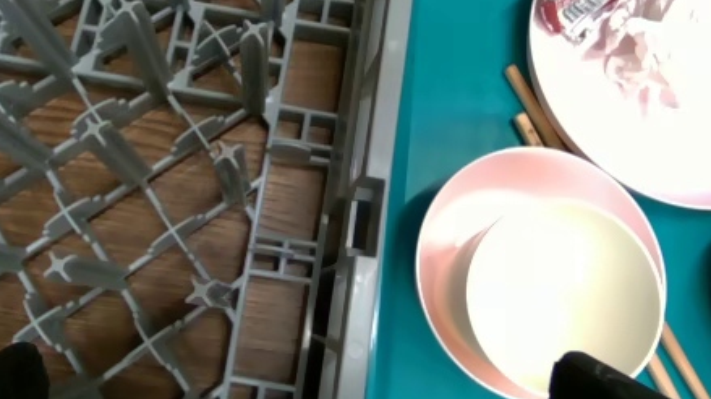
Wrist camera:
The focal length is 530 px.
Question: How far forward until the jaws are level with the pink bowl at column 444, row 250? Roughly is fine.
Answer: Approximately 14 centimetres

Question: How far forward until the jaws are level with the white cup? Roughly is fine.
Answer: Approximately 9 centimetres

Question: How far should you strafe to line up with the white cup? Roughly is fine.
Answer: Right: 10 centimetres

